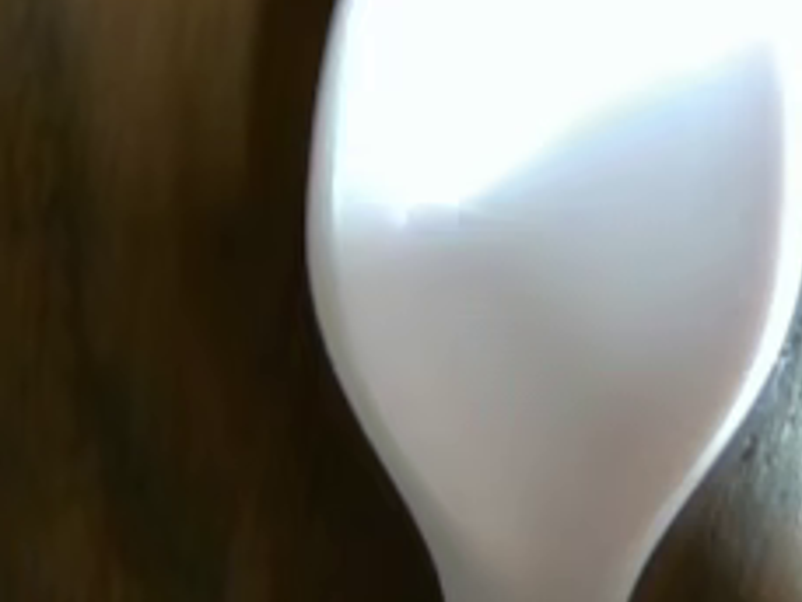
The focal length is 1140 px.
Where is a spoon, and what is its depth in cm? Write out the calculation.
Pixel: (565, 145)
Edges: (344, 385), (758, 385)
Size in pixels = 758 - 344 = 414 px
Physical size ≈ 2.9 cm
Depth = focal length * physical size / size in pixels = 1140 * 2.9 / 414 = 8.0 cm
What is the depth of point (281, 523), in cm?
9.0
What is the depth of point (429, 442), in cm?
8.0
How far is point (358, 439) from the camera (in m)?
0.088
